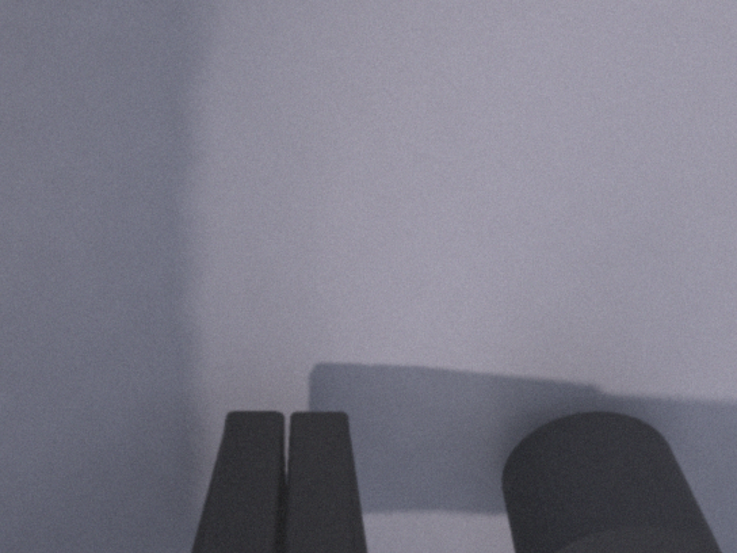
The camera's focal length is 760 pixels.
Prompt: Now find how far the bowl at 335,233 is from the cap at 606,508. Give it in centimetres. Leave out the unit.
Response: 4.8

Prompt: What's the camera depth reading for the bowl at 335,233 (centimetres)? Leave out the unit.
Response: 9.7

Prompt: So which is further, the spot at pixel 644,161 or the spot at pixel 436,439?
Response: spot at pixel 436,439

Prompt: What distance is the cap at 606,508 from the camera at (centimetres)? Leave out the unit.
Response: 9.4

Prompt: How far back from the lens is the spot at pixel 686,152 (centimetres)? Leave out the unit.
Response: 9.2

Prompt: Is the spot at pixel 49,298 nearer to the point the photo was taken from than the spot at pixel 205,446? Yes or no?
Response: yes

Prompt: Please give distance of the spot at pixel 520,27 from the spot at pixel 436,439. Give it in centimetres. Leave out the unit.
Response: 6.1

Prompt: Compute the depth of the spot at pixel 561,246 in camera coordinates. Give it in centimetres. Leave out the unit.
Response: 9.8

